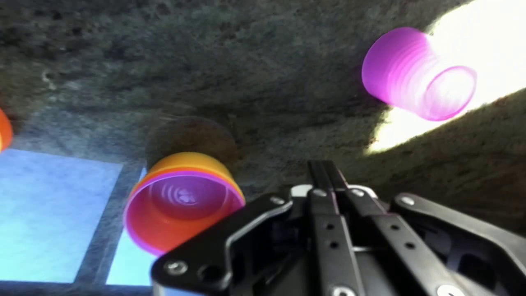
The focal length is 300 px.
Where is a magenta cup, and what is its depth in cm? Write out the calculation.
Location: (413, 77)
Edge pixels: (369, 50), (470, 100)
Size in pixels = √((470 − 369)² + (100 − 50)²) = 113 px
Physical size ≈ 10.1 cm
Distance from the camera = focal length × physical size ÷ size in pixels = 300 × 10.1 ÷ 113 = 26.8 cm
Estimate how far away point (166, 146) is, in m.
0.326
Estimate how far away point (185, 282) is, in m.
0.081
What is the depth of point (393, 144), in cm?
37.2
